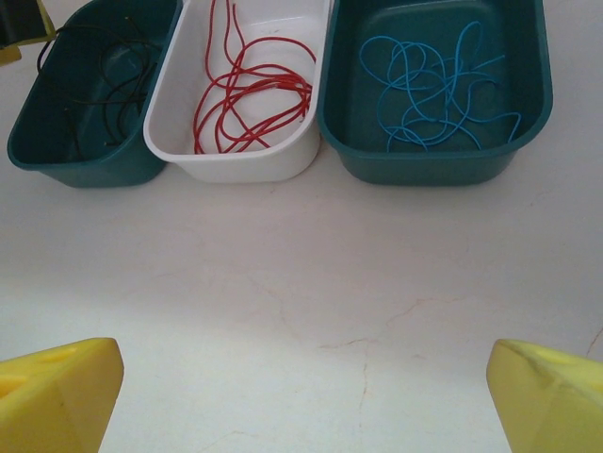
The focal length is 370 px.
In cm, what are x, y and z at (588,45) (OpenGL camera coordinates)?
(25.7, 16.0, -32.6)

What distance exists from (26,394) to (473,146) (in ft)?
1.084

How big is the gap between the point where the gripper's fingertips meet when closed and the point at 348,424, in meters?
0.198

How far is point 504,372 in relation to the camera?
0.087 metres

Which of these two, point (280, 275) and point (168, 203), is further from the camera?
point (168, 203)

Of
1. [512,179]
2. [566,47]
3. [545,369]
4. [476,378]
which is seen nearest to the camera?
[545,369]

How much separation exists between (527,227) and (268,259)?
207 millimetres

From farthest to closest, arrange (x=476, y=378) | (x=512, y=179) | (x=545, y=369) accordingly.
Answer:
(x=512, y=179) → (x=476, y=378) → (x=545, y=369)

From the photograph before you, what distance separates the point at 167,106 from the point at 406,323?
295 mm

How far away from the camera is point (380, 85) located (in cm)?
36.3

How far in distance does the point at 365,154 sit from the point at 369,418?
0.608ft

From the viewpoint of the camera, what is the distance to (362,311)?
28.6 centimetres

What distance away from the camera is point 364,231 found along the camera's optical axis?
0.312m

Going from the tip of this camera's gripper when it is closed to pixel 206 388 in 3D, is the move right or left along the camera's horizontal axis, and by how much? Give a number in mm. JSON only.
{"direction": "left", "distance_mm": 75}

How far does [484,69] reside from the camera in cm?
33.8

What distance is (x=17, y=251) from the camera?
40.3cm

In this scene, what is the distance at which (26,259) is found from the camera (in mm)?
396

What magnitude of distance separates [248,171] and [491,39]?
26.4 cm

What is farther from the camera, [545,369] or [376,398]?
[376,398]

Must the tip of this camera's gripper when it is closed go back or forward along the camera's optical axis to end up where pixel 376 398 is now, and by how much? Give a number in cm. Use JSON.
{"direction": "forward", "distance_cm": 16.6}

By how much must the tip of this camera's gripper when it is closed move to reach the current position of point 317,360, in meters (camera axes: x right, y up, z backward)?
(0.012, -0.068, -0.187)

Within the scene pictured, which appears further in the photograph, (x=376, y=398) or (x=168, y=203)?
(x=168, y=203)

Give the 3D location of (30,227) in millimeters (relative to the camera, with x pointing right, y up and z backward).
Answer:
(-303, -1, -413)

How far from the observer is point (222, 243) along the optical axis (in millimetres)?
342

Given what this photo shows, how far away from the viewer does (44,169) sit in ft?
1.159

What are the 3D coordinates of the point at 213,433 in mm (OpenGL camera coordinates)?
(-65, -156, -278)

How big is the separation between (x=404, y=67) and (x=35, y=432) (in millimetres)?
386
